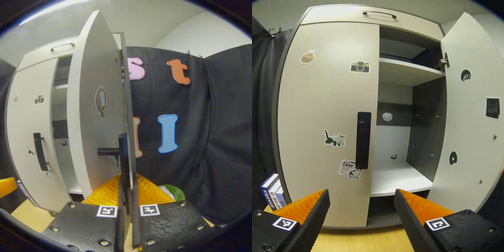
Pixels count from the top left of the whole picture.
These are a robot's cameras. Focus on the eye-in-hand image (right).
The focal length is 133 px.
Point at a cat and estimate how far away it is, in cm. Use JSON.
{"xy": [334, 138], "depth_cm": 29.6}
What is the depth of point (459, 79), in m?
0.267
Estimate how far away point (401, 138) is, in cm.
63.7
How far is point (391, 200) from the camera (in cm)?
56.6
